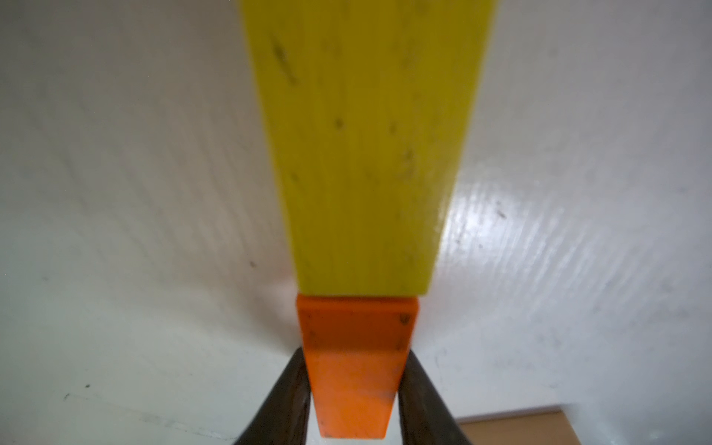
<question>What's the planar correction from the current tool axis to the orange block @ (357, 331)?
1) 1 millimeter right; 34 millimeters up
2) 1 millimeter right; 34 millimeters down</question>
<answer>1</answer>
